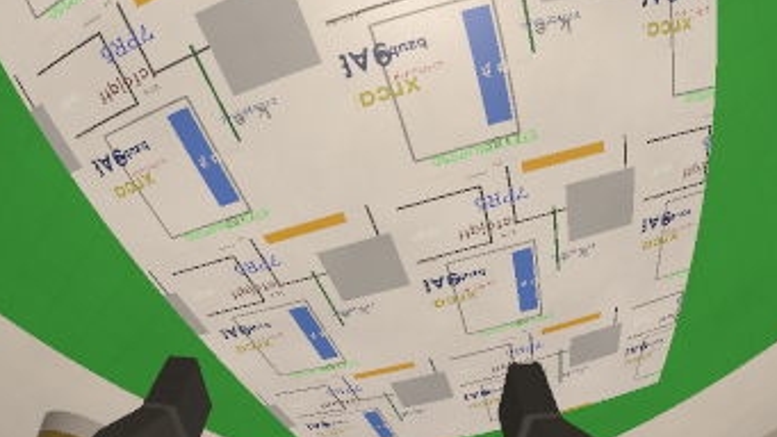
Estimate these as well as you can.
Query: Which is more near to the fingers, the sheet of paper @ (393, 71) or pixel (618, 333)? Use a full sentence.
Result: The jaws are nearer to one of the sheet of paper @ (393, 71) and pixel (618, 333), namely the sheet of paper @ (393, 71).
Query: Is pixel (659, 299) to your left, gripper-wise? Yes or no?
Result: No
Query: Figure out the distance from the fingertips to pixel (135, 37). Measure in centimetres. Use a full sentence.
Result: The straight-line distance between the gripper tips and pixel (135, 37) is 11.9cm.
Query: So how far away from us is pixel (659, 299) in this picture in centimetres? Tell me briefly.
Result: In this image, the depth of pixel (659, 299) is roughly 18.1cm.
